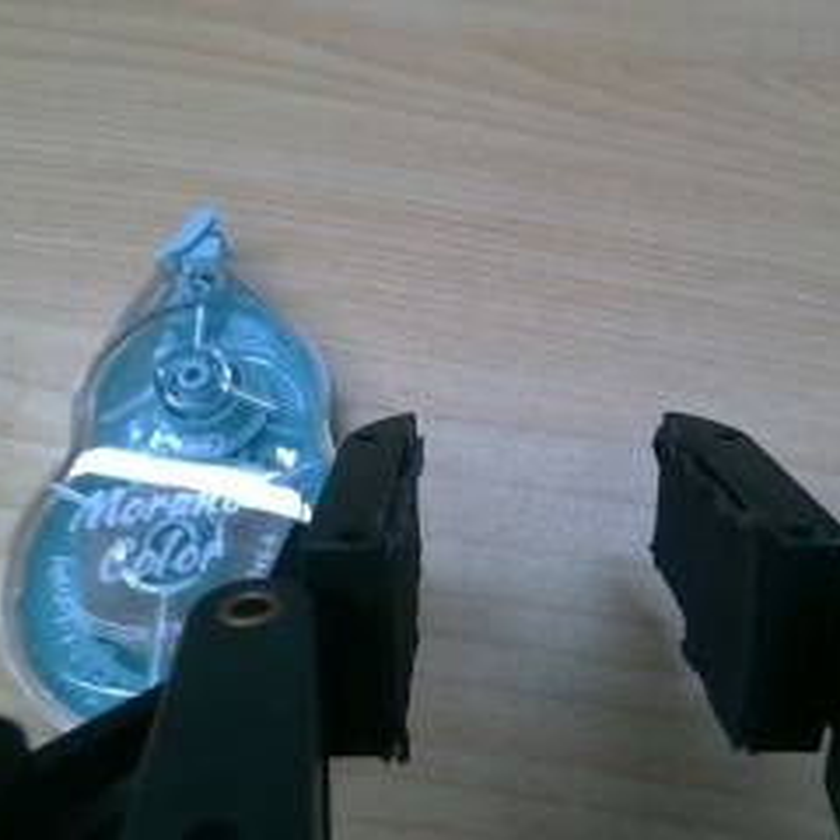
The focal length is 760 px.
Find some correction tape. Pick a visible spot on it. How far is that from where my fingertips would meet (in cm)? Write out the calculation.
Where the fingertips would meet: pixel (534, 463), depth ≈ 11.2 cm
Correction tape: pixel (180, 491), depth ≈ 11.3 cm
Forward = object depth - fingertip depth = 11.3 - 11.2 = 0.1 cm
Right of the fingertips ≈ -5.3 cm
Down from the fingertips ≈ 0.4 cm
Straight-line distance = √(forward² + right² + down²) = √(0.1² + (-5.3)² + 0.4²) = 5.3 cm
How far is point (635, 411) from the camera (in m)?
0.14
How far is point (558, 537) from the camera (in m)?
0.12
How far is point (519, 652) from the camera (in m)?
0.12
